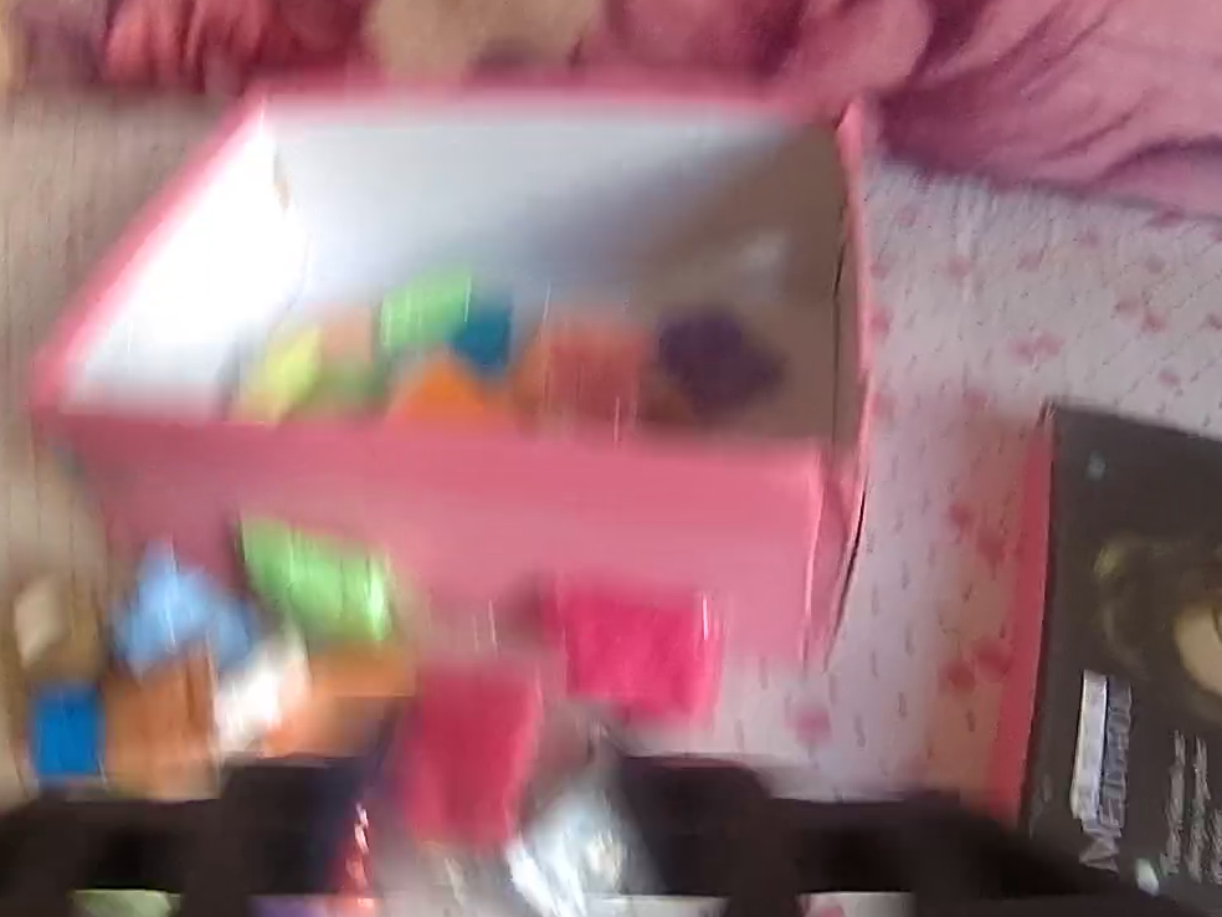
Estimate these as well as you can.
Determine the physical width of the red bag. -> It's about 4.0 cm across.
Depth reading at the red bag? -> Approximately 25.7 cm.
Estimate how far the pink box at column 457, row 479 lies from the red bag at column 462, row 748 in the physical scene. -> 7.7 cm or so.
